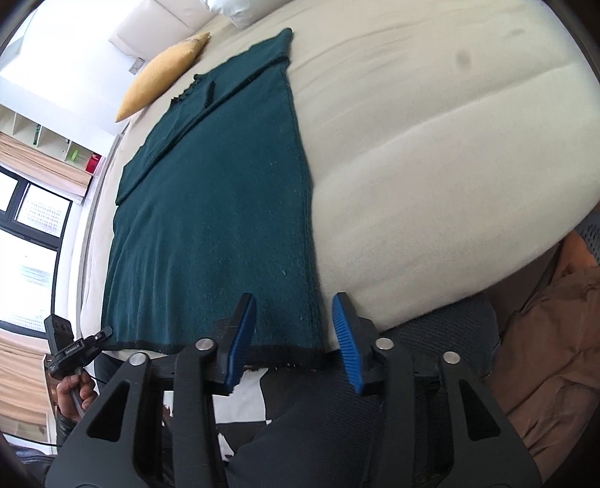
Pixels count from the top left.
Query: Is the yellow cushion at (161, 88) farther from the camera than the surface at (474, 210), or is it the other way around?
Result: The yellow cushion at (161, 88)
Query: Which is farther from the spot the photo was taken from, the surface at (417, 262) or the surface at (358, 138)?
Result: The surface at (358, 138)
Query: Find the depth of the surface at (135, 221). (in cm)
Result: Approx. 36.1 centimeters
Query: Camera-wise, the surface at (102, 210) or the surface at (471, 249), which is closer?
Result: The surface at (471, 249)
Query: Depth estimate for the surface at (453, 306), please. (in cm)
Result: Approx. 10.5 centimeters
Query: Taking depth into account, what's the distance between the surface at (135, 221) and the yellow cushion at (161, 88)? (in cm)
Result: Approx. 64.9 centimeters
